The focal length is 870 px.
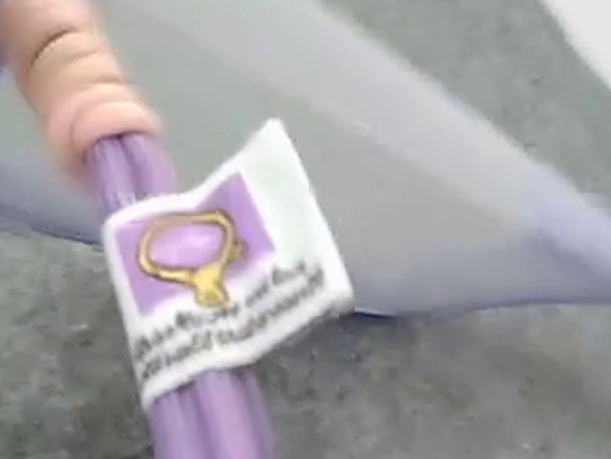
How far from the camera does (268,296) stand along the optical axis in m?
0.105

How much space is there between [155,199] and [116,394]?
0.199 m

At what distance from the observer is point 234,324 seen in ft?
0.345

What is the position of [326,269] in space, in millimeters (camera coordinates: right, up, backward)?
(3, -5, -103)

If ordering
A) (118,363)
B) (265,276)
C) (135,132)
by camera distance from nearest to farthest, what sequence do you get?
(265,276), (135,132), (118,363)

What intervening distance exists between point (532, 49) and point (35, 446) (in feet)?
1.177

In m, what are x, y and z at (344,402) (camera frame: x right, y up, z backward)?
(0.015, -0.066, -0.326)

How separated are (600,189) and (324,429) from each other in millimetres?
222

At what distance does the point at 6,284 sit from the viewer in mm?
310

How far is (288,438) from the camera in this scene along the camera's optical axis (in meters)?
0.309

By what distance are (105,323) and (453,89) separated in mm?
235

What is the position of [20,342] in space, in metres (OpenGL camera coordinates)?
(-0.098, -0.039, -0.298)

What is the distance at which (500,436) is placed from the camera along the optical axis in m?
0.341

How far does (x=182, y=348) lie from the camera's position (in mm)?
106

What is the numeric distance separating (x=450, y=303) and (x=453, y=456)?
71mm

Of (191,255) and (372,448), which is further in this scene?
(372,448)

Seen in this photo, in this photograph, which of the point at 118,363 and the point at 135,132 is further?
the point at 118,363

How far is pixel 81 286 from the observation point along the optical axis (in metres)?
0.319

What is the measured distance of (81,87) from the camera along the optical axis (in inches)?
5.14

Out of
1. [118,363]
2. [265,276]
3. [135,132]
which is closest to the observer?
[265,276]

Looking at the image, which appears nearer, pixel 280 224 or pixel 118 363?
pixel 280 224

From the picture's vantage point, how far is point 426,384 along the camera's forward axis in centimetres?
34.4
